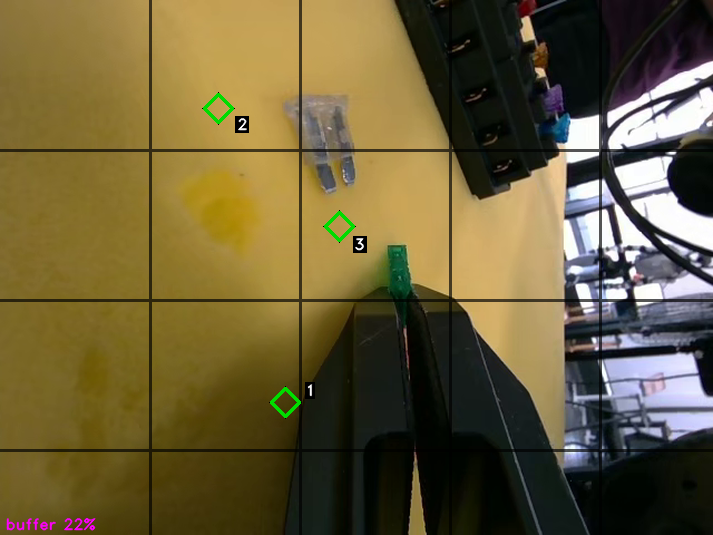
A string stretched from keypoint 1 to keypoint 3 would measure 4.1 cm.
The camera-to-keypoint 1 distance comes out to 7.5 cm.
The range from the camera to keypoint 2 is 7.7 cm.
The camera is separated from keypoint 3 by 9.8 cm.
